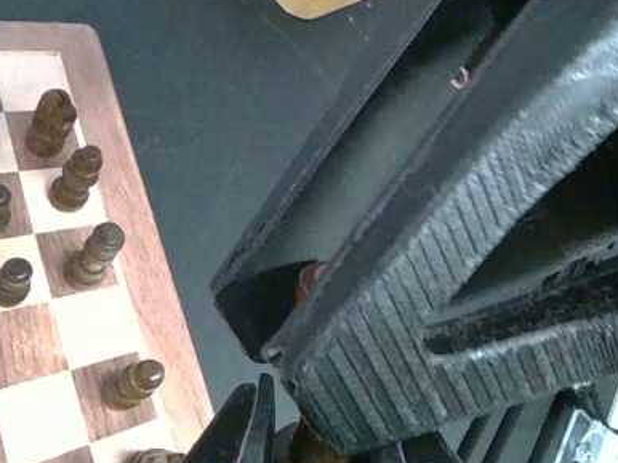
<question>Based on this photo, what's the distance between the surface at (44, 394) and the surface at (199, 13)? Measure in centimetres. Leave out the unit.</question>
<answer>25.9</answer>
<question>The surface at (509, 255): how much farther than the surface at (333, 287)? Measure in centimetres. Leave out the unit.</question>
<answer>2.7</answer>
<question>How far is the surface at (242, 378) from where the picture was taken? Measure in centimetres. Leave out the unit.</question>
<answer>32.8</answer>
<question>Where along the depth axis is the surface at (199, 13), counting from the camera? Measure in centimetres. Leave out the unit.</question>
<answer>40.6</answer>
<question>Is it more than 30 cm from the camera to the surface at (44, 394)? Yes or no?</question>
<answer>no</answer>
